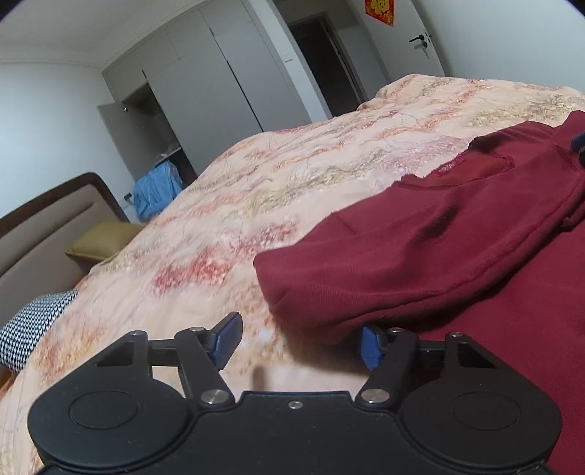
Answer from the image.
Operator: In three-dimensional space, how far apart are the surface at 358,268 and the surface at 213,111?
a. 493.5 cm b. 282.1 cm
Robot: b
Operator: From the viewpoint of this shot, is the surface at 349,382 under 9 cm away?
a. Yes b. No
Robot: b
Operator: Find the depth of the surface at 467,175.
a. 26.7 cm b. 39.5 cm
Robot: a
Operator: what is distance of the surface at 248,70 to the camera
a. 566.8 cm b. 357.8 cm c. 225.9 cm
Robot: c
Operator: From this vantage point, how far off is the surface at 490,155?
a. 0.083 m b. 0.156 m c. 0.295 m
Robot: c
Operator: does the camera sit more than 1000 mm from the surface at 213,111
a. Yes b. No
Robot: a
